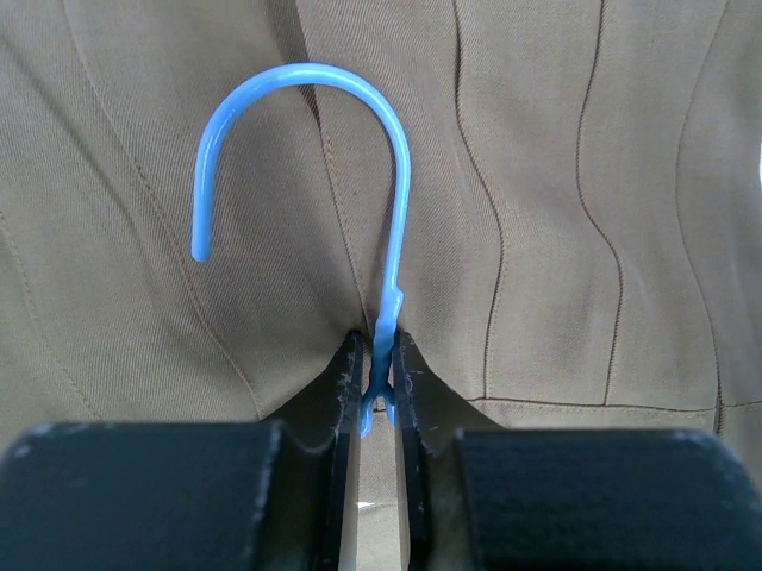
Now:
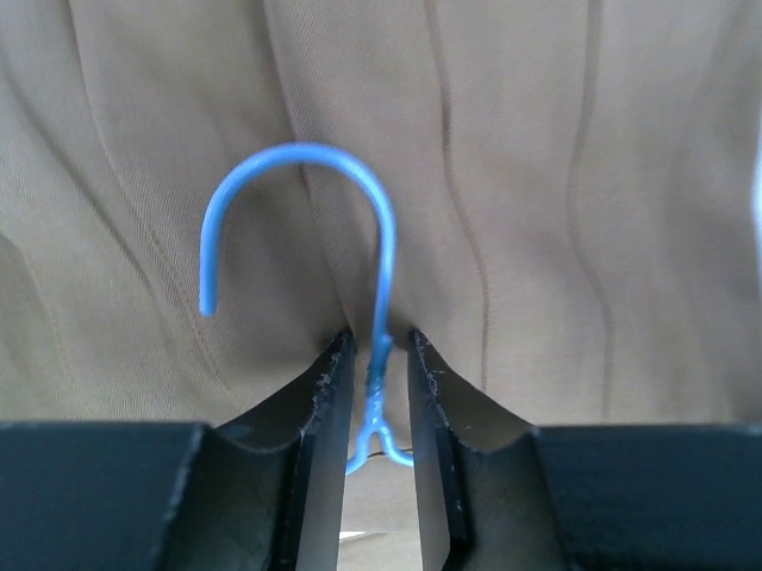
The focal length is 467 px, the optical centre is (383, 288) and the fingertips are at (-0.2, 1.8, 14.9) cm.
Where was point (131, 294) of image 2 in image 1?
[113, 238]
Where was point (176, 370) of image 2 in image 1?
[163, 321]
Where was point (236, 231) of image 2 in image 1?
[236, 167]
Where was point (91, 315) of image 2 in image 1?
[66, 262]
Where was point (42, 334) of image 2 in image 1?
[8, 285]
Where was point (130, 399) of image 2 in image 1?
[110, 354]
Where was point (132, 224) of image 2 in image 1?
[115, 156]
